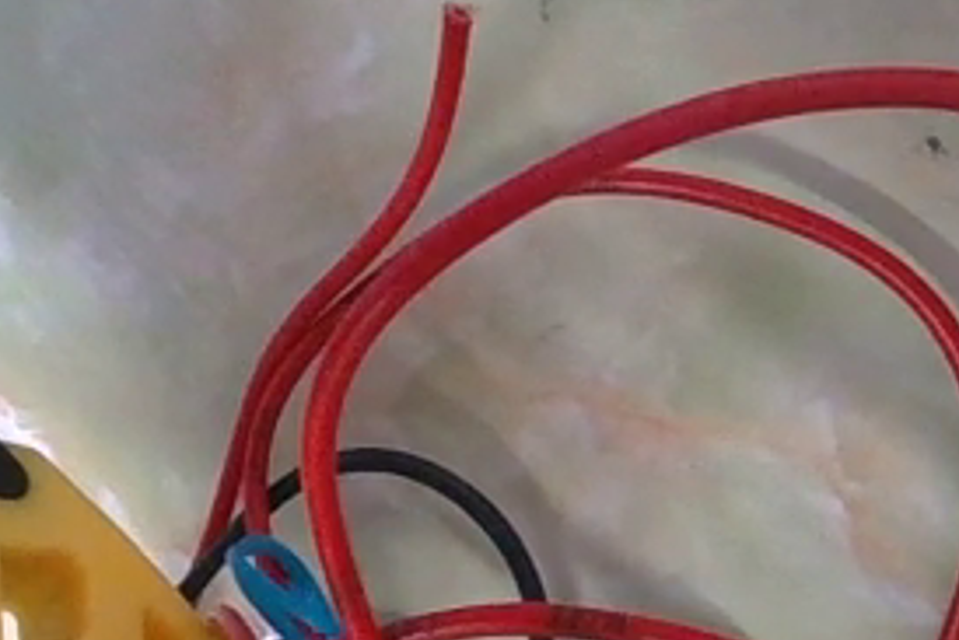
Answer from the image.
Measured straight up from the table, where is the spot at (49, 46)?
about 0.0 centimetres

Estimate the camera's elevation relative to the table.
about 16.9 centimetres

